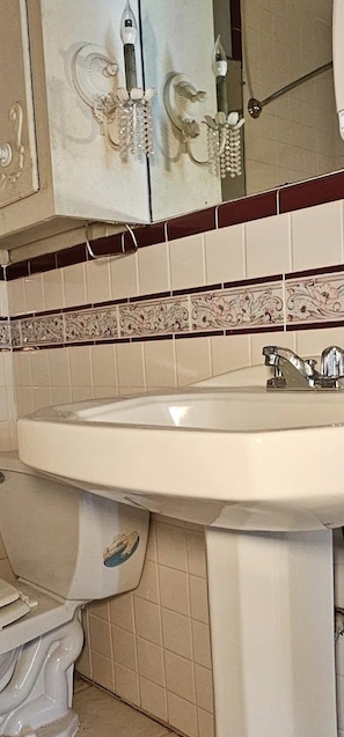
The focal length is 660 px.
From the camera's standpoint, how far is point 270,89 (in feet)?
4.24

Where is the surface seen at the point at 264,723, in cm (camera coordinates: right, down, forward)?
(12, 48, 85)

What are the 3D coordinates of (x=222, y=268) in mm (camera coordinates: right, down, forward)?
(95, -180, 1258)

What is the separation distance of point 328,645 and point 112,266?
3.04 feet

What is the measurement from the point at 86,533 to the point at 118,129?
2.68 feet

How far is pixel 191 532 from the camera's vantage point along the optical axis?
1367mm

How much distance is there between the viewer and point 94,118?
1.32 m

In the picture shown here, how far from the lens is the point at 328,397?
89 cm

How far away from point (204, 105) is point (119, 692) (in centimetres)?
138

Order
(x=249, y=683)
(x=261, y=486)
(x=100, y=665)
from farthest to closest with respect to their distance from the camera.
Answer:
(x=100, y=665)
(x=249, y=683)
(x=261, y=486)

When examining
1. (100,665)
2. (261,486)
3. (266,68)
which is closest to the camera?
(261,486)

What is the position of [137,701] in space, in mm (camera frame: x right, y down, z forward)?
(-85, 820, 1559)

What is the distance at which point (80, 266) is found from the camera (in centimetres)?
160

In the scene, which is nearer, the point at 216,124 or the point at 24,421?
the point at 24,421

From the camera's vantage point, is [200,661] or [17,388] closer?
[200,661]

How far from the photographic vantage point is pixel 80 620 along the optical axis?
5.23 feet

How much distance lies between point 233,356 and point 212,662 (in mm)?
567

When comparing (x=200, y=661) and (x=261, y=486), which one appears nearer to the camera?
(x=261, y=486)

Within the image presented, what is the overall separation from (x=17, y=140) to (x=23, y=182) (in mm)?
83

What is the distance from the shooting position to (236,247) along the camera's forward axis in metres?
1.23

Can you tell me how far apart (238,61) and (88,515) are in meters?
0.95

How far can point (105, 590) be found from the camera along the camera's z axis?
1.43 m

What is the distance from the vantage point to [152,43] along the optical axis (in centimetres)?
143
